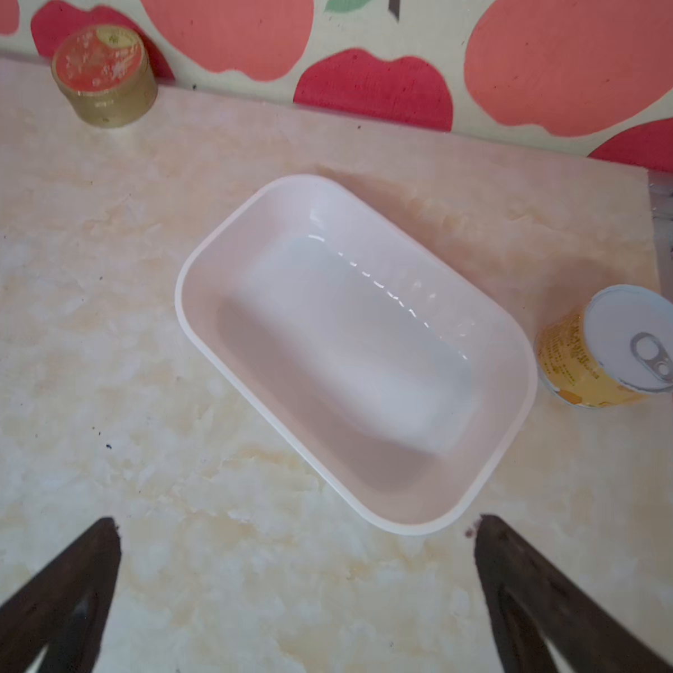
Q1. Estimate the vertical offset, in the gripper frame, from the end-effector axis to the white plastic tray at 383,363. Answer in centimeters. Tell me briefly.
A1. The gripper should go 8.4 cm down.

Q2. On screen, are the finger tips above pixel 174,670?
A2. Yes.

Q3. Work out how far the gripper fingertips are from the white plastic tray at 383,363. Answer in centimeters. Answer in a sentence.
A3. The gap between the jaw tips and the white plastic tray at 383,363 is about 24.2 cm.

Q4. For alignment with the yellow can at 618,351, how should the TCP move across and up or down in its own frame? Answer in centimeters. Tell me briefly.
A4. Move the gripper 22.3 cm right and 4.4 cm down.

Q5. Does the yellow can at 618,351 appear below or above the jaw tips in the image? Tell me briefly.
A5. In the image, the yellow can at 618,351 is above the jaw tips.

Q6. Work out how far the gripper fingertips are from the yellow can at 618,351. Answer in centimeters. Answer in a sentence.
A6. The gap between the jaw tips and the yellow can at 618,351 is about 28.1 cm.

